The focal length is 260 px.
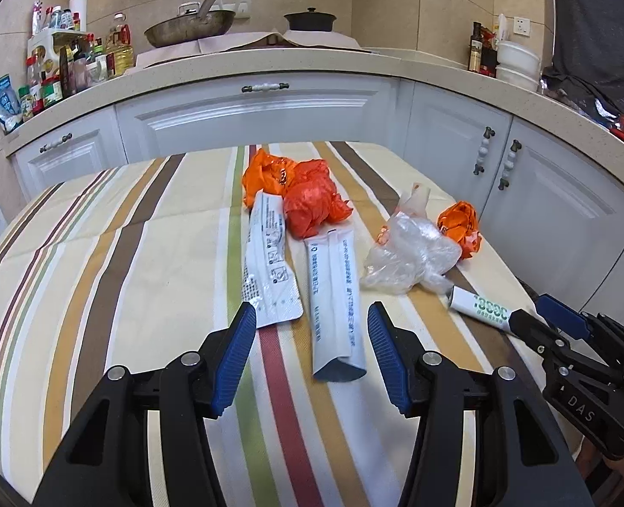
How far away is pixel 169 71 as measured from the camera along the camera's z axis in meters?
0.429

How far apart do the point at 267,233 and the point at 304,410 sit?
4.78 inches

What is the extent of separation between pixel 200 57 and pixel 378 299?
61.6 centimetres

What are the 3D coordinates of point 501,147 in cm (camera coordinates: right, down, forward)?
(40.7, -22.2, 42.3)

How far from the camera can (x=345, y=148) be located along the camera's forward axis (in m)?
0.412

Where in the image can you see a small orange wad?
(461, 224)

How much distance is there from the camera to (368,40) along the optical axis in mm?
843

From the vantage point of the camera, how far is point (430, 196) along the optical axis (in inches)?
11.68

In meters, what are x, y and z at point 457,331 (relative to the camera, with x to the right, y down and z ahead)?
(0.101, 0.055, 0.158)

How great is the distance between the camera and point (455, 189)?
59.8cm

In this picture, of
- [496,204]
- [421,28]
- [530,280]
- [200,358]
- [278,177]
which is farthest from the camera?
[421,28]

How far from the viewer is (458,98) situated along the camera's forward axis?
0.482m

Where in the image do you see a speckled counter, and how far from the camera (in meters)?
(355, 61), 0.557 meters

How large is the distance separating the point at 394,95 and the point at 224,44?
518 millimetres

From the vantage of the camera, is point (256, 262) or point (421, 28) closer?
point (256, 262)

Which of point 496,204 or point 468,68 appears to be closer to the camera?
point 496,204

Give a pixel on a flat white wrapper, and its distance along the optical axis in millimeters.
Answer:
(269,266), 170 millimeters

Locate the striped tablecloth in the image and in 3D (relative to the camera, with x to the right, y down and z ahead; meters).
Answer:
(98,266), at (-0.206, 0.015, 0.194)

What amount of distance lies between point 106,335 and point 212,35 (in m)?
0.847

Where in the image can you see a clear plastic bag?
(410, 253)

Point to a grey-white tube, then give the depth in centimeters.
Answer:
(335,305), 14.4 centimeters

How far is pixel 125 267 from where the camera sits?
0.641 ft

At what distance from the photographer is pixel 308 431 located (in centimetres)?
11.5
